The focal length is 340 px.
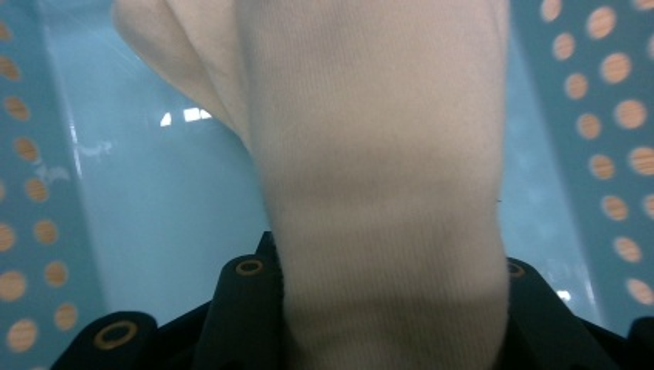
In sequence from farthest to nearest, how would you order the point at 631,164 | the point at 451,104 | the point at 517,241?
the point at 517,241
the point at 631,164
the point at 451,104

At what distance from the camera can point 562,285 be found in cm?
13.6

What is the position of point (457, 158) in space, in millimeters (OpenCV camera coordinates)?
(23, -5, 60)

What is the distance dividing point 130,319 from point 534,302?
7.8cm

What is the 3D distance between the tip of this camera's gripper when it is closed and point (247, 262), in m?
0.04

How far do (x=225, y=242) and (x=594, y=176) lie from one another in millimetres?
144

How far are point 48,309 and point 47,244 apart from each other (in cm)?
2.2

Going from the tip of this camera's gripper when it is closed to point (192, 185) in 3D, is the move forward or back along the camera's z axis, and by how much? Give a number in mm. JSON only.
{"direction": "forward", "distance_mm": 26}

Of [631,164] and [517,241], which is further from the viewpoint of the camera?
[517,241]

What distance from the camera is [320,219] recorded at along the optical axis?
0.212ft

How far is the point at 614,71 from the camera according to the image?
104 millimetres

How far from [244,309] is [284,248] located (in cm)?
1.4

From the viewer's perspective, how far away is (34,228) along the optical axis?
0.11 metres

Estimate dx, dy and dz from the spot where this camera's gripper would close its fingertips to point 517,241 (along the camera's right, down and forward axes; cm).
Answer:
(6.9, 1.6, 2.4)

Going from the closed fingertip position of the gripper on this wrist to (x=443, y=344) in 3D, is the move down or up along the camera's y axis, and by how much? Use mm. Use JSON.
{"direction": "down", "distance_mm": 21}

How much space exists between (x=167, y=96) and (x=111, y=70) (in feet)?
0.09

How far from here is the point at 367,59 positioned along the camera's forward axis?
2.43 inches

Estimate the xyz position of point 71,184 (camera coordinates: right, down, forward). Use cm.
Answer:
(-10.3, -0.1, 13.4)

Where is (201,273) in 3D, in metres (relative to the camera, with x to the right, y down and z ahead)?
(-0.052, 0.037, 0.138)

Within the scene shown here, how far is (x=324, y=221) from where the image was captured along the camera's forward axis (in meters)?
0.06

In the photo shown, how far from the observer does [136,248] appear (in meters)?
0.14

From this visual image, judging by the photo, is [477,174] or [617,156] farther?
[617,156]

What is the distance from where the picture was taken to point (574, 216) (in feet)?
0.44

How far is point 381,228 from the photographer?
0.201 feet

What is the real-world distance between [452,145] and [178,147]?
0.12 meters

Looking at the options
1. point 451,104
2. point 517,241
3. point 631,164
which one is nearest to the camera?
point 451,104

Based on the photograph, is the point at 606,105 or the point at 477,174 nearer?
the point at 477,174
